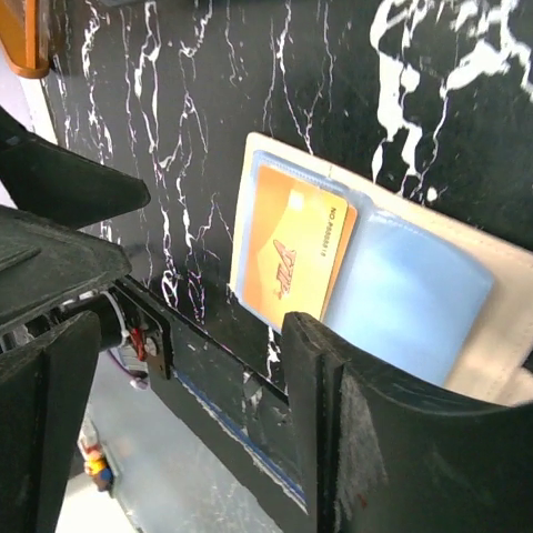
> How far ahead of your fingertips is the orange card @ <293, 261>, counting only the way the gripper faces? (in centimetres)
6.1 cm
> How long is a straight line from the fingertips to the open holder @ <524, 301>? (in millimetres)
111 mm
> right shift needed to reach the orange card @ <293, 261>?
yes
